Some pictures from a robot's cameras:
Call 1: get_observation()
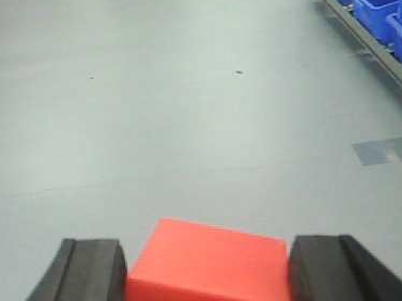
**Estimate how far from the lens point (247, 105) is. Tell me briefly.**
The depth at point (247, 105) is 2.14 m.

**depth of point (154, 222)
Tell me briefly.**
The camera sees point (154, 222) at a depth of 1.64 m.

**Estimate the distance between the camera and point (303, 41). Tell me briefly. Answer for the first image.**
Measured from the camera, point (303, 41) is 2.56 m away.

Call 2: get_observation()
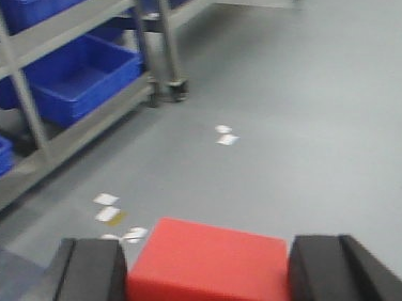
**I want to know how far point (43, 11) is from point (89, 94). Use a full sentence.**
Measured point to point, point (43, 11) and point (89, 94) are 0.34 m apart.

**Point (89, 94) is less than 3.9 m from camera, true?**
yes

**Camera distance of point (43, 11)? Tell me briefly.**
Point (43, 11) is at a depth of 1.67 m.

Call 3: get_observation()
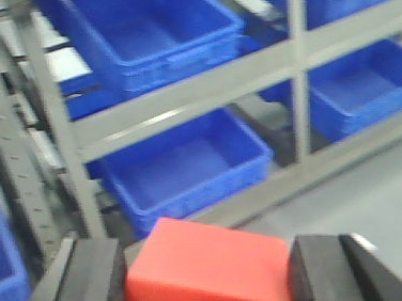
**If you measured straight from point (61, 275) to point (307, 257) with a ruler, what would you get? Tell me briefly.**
Going straight from point (61, 275) to point (307, 257) covers 0.05 m.

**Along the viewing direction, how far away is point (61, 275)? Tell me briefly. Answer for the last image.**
Along the camera's viewing axis, point (61, 275) is 0.10 m out.

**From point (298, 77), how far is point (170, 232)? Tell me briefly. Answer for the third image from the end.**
distance from point (298, 77) to point (170, 232) is roughly 2.21 m

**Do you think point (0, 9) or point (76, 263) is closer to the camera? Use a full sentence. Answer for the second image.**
In the depth comparison of point (0, 9) and point (76, 263), the closer one is point (76, 263).

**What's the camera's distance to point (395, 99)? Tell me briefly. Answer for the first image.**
The depth of point (395, 99) is 2.02 m.

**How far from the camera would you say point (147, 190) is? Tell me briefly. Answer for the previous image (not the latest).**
The camera sees point (147, 190) at a depth of 1.80 m.

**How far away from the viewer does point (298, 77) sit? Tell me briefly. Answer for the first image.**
Point (298, 77) sits 2.27 m from the camera.

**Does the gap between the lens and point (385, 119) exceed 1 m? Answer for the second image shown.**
yes

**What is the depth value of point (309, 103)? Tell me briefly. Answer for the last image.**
Point (309, 103) appears at a camera distance of 1.64 m.

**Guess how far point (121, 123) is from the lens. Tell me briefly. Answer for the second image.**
The picture puts point (121, 123) at a depth of 2.20 m.

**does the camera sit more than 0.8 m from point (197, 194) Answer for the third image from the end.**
yes

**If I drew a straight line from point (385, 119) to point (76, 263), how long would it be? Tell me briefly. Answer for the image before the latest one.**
The distance separating point (385, 119) and point (76, 263) is roughly 1.96 m.

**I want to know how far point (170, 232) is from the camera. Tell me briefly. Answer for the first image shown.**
The camera sees point (170, 232) at a depth of 0.13 m.

